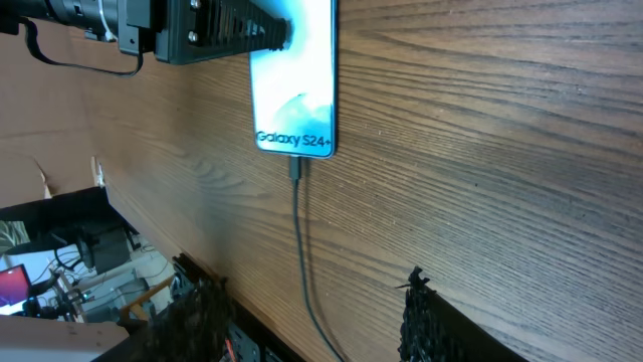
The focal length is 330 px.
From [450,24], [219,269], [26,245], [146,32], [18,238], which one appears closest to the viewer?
[450,24]

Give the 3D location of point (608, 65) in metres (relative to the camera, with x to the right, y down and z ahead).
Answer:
(0.134, -0.053, 0.150)

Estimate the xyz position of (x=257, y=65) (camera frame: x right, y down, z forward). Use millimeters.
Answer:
(-55, -103, 293)

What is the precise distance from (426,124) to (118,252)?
3.563 metres

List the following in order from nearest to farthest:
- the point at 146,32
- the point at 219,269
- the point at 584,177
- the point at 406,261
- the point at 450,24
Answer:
the point at 584,177
the point at 450,24
the point at 146,32
the point at 406,261
the point at 219,269

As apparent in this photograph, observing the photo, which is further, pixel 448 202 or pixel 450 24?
pixel 448 202

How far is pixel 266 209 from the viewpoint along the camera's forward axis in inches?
14.27

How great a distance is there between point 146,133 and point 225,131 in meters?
0.241

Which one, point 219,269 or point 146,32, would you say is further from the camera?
point 219,269

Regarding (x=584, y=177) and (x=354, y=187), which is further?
(x=354, y=187)

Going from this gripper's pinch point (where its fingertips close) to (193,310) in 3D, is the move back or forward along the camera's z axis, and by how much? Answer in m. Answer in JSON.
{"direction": "back", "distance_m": 0.023}

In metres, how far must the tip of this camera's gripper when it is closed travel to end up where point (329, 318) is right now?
0.270

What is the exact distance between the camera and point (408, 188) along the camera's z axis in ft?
0.777

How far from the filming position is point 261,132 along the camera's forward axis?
1.018 ft

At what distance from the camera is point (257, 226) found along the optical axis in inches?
15.15

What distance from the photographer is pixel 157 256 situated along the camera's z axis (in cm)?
310.3

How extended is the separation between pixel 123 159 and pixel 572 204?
0.719 m

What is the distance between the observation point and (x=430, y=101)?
209 millimetres

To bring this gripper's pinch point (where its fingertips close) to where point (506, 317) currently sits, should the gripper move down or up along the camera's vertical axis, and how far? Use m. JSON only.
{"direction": "down", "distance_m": 0.056}

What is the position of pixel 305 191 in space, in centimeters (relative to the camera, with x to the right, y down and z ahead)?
(-1.2, 1.1, 31.1)

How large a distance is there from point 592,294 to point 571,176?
0.068 metres

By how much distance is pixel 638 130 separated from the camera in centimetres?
14.9

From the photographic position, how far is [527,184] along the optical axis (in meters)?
0.185

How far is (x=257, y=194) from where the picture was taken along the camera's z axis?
367 millimetres

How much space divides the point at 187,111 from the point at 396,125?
302 millimetres

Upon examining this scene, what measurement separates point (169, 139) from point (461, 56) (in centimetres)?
42.5

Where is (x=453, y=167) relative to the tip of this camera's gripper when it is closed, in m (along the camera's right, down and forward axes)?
(0.088, -0.043, 0.116)
